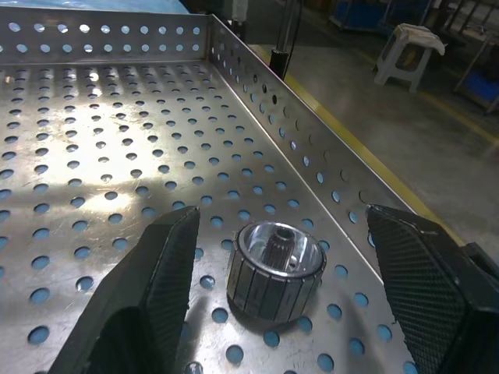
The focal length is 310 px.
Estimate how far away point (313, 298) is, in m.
0.131
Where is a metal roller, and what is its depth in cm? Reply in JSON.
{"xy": [277, 261], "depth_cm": 11.4}
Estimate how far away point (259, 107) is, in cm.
22.1
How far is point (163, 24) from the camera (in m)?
0.250
